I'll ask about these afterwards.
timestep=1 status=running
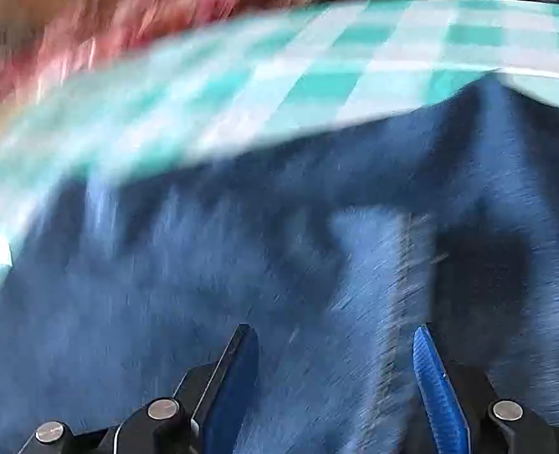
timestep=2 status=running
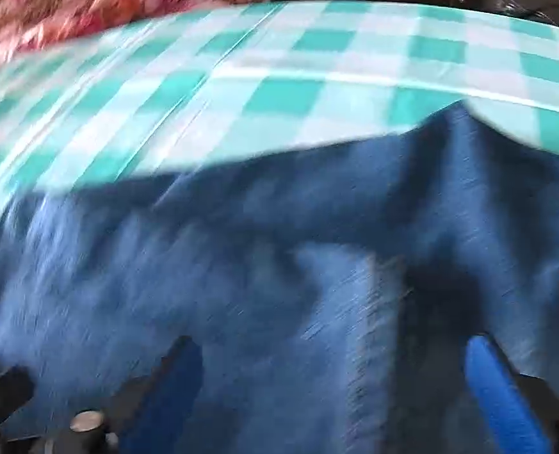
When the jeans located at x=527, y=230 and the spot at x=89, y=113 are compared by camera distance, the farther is the spot at x=89, y=113.
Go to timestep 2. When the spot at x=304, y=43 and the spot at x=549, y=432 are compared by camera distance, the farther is the spot at x=304, y=43.
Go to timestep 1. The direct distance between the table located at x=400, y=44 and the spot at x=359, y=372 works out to 316 mm.
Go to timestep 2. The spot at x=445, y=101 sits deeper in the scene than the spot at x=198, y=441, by 134 mm.
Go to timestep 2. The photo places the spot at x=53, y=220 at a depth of 229 mm.
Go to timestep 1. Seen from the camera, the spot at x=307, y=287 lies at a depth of 162 mm.
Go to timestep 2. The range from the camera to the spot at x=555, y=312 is 139 mm.
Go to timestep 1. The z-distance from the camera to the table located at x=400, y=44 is 334 mm.
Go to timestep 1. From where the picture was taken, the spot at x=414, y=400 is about 116 mm away.
